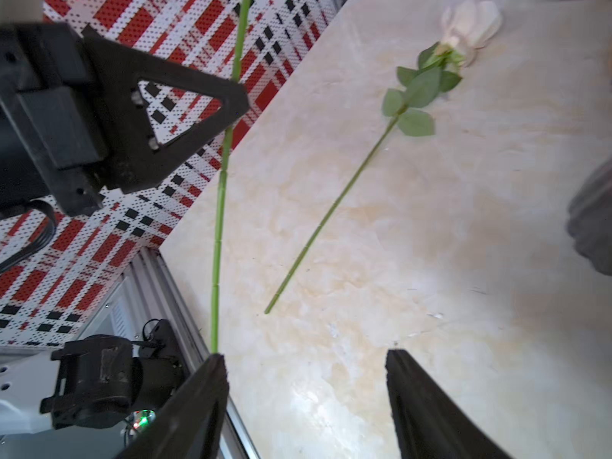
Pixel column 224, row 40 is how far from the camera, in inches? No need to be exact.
About 20 inches.
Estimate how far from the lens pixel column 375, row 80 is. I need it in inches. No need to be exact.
Its depth is about 17 inches.
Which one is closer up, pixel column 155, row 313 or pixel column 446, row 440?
It's pixel column 446, row 440.
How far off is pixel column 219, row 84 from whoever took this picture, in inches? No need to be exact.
About 6 inches.
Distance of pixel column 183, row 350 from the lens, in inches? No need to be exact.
It's 16 inches away.
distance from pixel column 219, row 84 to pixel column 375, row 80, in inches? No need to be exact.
Straight line: 15 inches.
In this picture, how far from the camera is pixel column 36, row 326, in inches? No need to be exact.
Pixel column 36, row 326 sits about 21 inches away.
